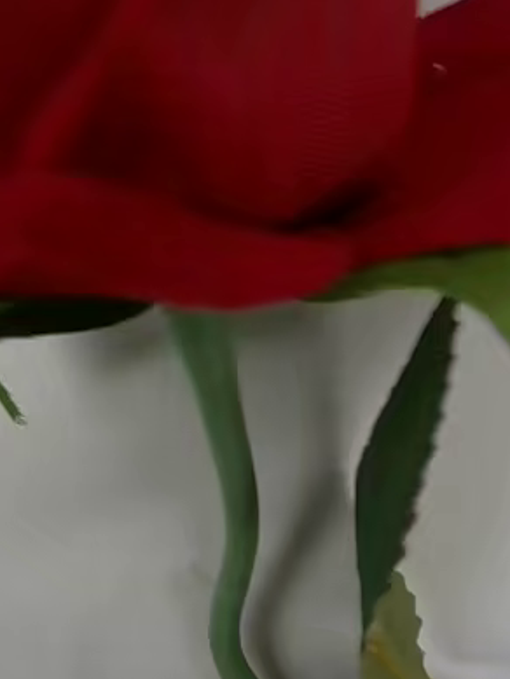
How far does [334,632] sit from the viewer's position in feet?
0.311

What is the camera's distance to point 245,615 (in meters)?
0.096

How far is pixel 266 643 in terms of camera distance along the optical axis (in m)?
0.096

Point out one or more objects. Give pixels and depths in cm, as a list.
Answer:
- stem (231, 541): 9.4 cm

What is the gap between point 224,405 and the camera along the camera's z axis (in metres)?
0.093

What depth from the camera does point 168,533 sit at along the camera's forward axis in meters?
0.096

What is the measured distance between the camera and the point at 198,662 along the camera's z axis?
9.7cm

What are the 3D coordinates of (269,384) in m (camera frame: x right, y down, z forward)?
(0.002, 0.006, 0.093)

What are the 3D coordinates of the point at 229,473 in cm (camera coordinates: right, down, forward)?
(-0.3, 1.9, 9.4)

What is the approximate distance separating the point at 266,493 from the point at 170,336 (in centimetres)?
2.5

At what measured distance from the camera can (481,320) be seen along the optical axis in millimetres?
89

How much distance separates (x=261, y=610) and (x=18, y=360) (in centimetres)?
4.9

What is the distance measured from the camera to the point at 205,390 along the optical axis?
93 mm

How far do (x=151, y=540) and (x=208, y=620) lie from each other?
15 millimetres
